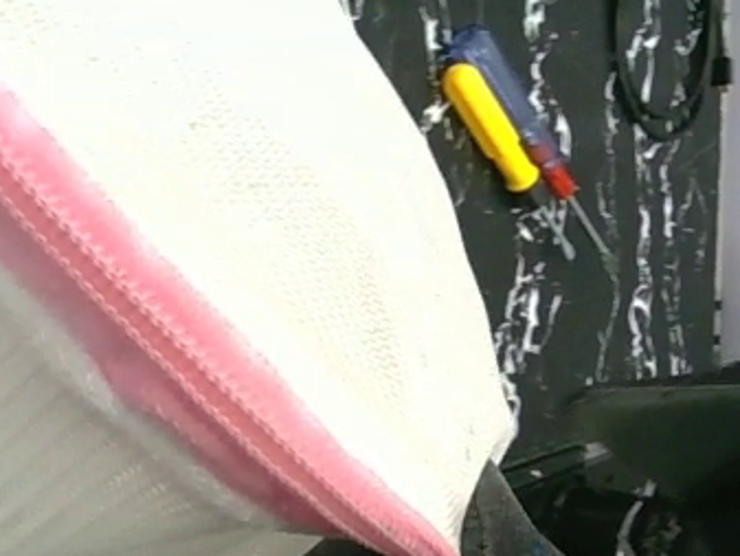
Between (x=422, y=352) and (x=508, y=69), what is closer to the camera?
(x=422, y=352)

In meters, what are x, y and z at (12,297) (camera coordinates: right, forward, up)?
(-0.037, 0.102, -0.002)

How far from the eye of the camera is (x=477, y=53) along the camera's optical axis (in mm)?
511

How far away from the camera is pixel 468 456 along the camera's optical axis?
123 millimetres

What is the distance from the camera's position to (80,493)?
112mm

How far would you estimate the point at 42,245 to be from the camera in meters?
0.10

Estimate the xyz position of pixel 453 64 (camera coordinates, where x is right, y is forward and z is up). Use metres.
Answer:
(0.045, 0.508, 0.111)

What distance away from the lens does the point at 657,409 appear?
275 millimetres

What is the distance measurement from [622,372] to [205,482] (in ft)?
1.92

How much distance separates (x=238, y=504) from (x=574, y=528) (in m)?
0.49

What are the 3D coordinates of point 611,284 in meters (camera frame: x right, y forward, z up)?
(0.165, 0.637, -0.005)

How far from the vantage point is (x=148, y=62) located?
10.8 centimetres

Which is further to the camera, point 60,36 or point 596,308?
point 596,308

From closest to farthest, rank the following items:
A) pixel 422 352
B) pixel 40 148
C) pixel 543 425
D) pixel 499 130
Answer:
pixel 40 148 → pixel 422 352 → pixel 499 130 → pixel 543 425

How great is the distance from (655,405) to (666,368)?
0.45 meters

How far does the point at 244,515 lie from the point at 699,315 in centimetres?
67.8

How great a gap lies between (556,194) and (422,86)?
0.12 m

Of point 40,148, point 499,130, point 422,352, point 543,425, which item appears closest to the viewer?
point 40,148

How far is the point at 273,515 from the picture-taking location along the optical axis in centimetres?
10.5

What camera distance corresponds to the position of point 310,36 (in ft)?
0.47

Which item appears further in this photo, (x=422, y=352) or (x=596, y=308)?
(x=596, y=308)

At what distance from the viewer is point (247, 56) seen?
122 millimetres

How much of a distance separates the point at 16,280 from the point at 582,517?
0.51 m
